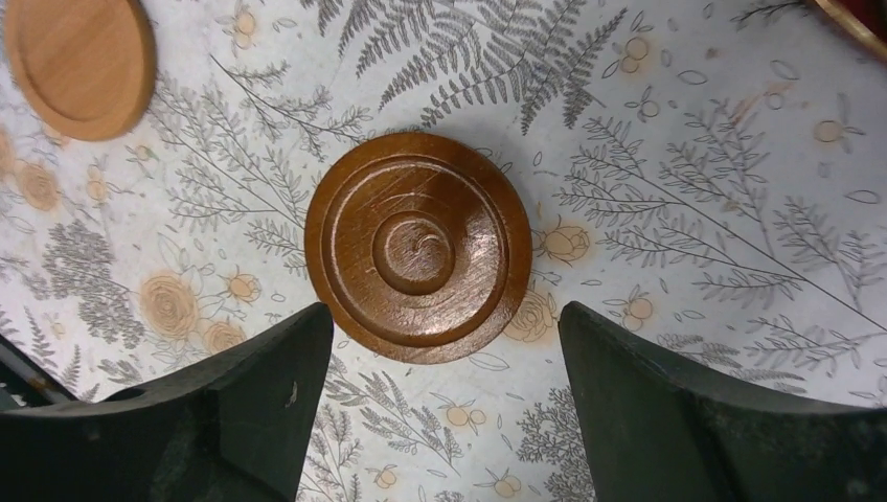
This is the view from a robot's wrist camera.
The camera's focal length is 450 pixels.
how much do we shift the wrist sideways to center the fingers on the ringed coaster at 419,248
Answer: left by 12 mm
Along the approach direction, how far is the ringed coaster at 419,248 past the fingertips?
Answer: 57 mm
